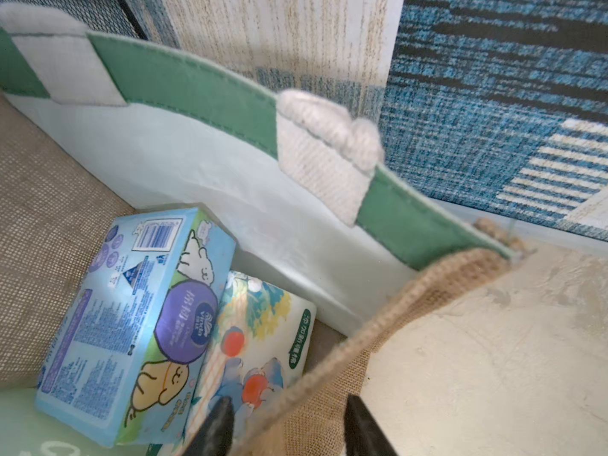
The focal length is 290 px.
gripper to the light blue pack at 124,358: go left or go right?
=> left
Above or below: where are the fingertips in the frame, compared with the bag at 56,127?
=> Below
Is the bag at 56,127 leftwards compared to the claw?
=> Yes
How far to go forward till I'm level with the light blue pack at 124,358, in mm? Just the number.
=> 69
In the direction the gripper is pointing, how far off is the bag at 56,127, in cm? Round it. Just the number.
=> 12
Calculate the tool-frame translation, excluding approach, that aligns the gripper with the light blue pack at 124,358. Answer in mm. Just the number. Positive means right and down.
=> (-103, 46)
